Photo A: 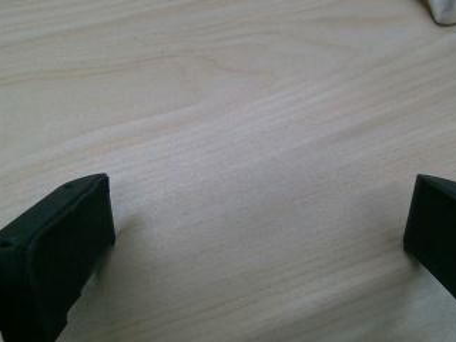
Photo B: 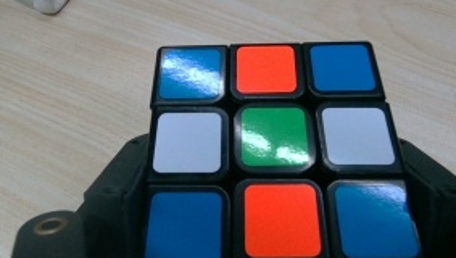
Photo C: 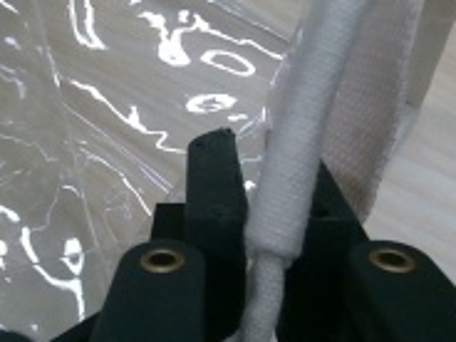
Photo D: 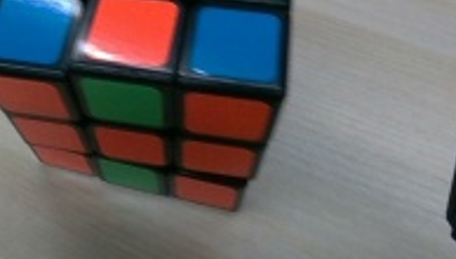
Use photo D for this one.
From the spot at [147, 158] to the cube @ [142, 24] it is 35mm.
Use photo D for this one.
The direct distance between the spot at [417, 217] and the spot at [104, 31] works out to 93mm.
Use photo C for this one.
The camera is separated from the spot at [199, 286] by 68mm.
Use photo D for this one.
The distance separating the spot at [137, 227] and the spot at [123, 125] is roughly 40mm.
